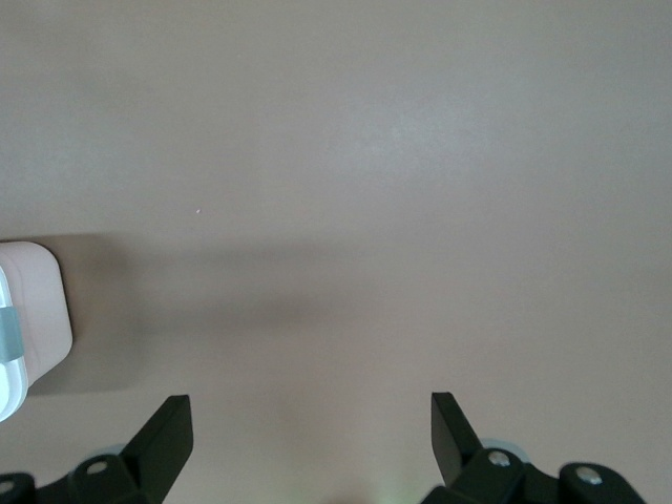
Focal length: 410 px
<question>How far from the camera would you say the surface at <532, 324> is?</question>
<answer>~621 mm.</answer>
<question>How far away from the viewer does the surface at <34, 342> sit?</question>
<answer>~524 mm.</answer>
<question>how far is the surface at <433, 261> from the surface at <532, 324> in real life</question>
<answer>~185 mm.</answer>
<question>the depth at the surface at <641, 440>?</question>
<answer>~650 mm.</answer>
